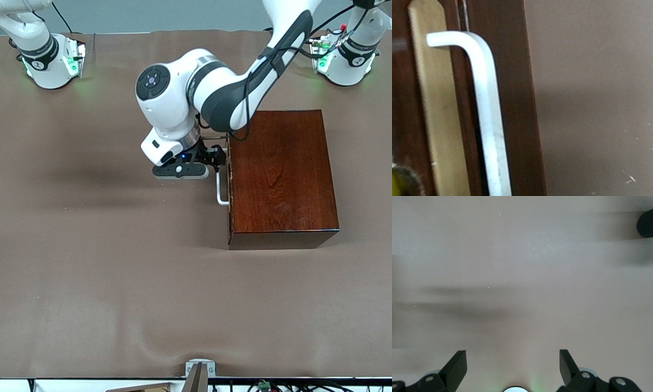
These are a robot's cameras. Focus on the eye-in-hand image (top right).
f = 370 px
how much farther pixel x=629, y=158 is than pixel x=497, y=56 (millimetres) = 44
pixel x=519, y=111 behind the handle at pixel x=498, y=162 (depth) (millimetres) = 107
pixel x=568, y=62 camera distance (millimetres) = 332
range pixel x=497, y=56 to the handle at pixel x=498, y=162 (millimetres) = 101
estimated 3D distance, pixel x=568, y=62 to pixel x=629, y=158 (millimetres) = 104
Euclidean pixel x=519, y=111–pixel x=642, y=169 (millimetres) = 123
